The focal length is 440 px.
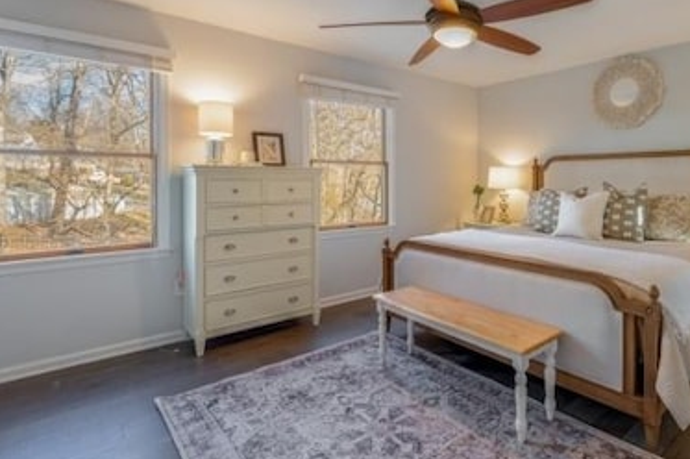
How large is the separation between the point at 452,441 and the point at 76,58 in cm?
327

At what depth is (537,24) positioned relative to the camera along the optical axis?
3024 millimetres

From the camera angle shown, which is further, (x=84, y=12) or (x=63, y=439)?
(x=84, y=12)

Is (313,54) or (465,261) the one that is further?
(313,54)

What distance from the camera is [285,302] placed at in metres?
3.73

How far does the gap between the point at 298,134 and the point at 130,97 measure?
127cm

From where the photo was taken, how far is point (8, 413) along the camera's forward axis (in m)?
2.84

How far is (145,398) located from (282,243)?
51.9 inches

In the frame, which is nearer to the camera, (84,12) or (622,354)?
(622,354)

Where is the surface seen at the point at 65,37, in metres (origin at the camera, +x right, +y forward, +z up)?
(-1.71, 3.13, 1.25)

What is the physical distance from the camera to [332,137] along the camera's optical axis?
4392 millimetres

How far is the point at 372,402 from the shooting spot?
99.4 inches

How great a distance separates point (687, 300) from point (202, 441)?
8.13 feet

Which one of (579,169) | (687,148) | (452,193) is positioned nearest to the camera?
(687,148)

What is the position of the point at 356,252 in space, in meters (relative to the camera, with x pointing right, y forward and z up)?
(0.17, 4.53, -0.21)

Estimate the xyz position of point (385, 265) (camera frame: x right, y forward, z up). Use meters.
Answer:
(0.37, 3.53, -0.27)

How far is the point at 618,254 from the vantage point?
2.48m

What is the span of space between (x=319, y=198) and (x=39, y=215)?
5.90 feet

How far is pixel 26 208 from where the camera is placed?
11.0 feet

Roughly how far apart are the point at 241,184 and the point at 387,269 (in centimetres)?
128

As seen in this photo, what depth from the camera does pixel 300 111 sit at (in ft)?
13.3

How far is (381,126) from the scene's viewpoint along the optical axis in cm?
464

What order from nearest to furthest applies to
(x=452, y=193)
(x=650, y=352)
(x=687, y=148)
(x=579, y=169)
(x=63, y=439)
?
1. (x=650, y=352)
2. (x=63, y=439)
3. (x=687, y=148)
4. (x=579, y=169)
5. (x=452, y=193)
